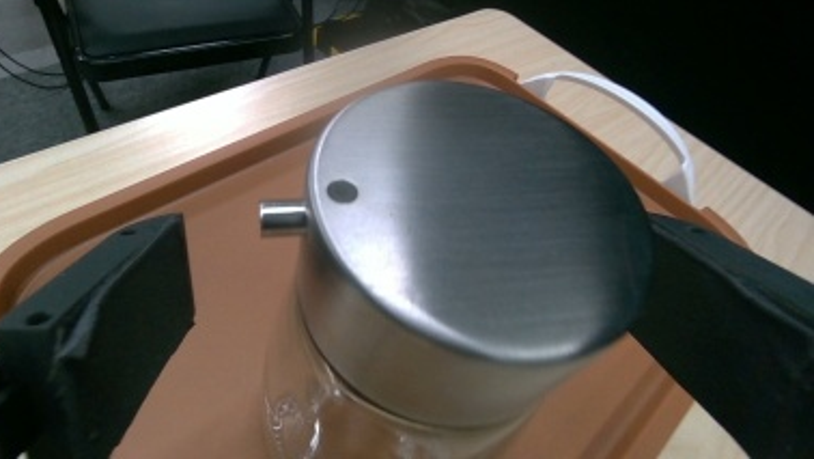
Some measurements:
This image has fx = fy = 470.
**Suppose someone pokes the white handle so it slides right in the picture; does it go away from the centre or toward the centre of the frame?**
Away from the centre.

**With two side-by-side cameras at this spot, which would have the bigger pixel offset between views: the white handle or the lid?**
The lid.

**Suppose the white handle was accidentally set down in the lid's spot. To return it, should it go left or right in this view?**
Right.

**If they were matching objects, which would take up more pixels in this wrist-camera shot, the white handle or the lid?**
The lid.

